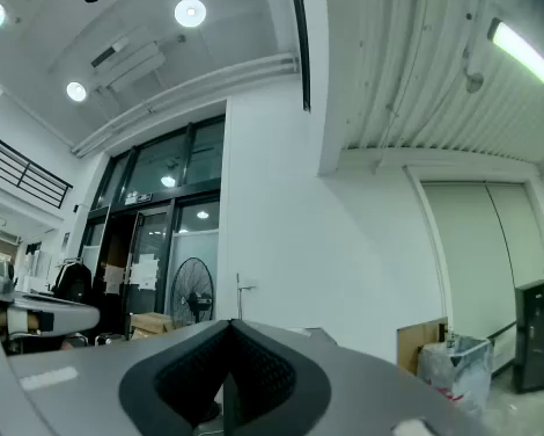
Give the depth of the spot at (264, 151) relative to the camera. 2183 mm
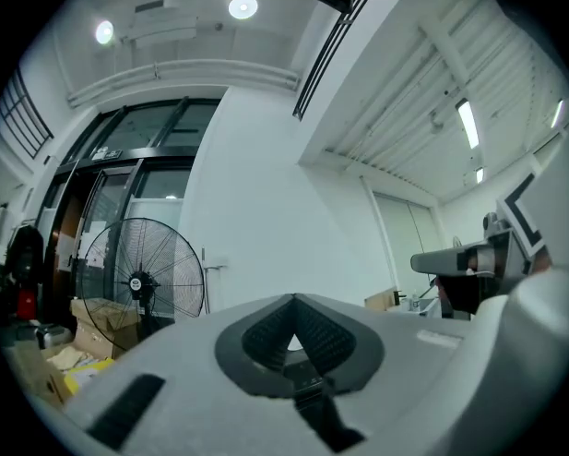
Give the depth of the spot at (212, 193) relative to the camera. 1128 mm
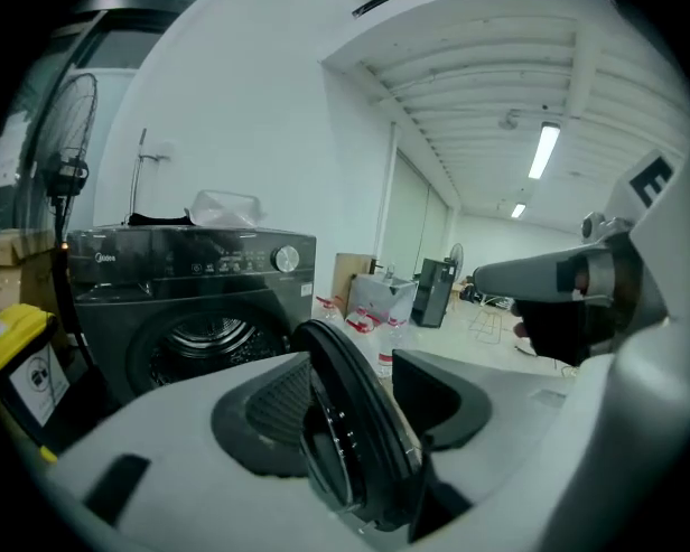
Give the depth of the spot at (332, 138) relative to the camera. 1113 mm
